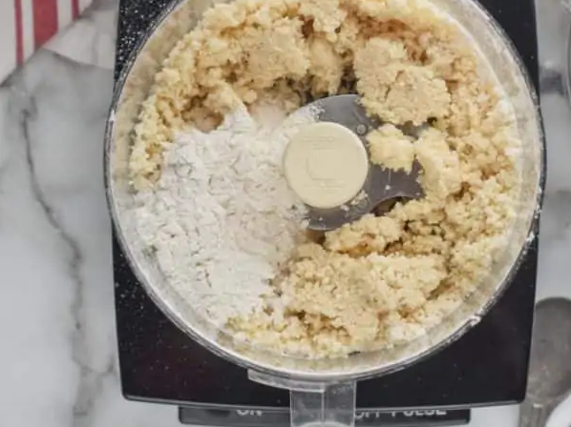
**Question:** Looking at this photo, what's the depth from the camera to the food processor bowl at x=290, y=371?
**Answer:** ~82.7 centimetres

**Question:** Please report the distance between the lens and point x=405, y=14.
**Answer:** ~83.2 centimetres

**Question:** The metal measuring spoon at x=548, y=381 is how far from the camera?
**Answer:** ~95.5 centimetres

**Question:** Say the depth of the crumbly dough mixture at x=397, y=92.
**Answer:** ~83.7 centimetres

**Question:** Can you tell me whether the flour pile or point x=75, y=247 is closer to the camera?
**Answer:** the flour pile

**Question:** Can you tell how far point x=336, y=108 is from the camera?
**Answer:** ~84.9 centimetres

